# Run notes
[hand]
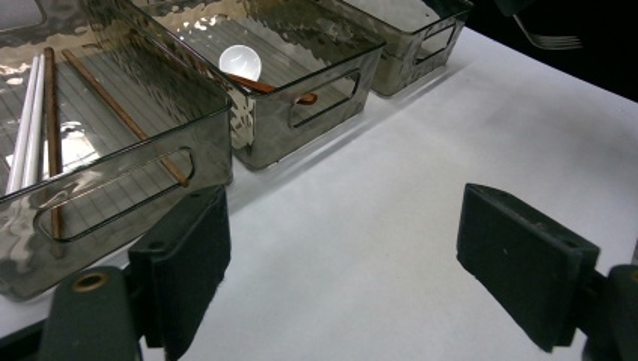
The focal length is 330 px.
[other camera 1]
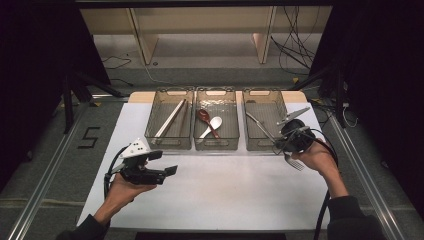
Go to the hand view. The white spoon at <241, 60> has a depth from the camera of 34.0 cm.
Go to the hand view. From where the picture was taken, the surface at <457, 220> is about 27.0 cm away.
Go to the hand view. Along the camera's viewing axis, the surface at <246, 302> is 20.2 cm out.
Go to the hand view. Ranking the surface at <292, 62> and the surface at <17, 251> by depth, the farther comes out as the surface at <292, 62>.
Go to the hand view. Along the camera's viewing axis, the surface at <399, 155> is 31.2 cm out.
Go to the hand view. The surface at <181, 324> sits 6.8 cm from the camera.
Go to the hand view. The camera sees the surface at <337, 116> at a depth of 31.1 cm.
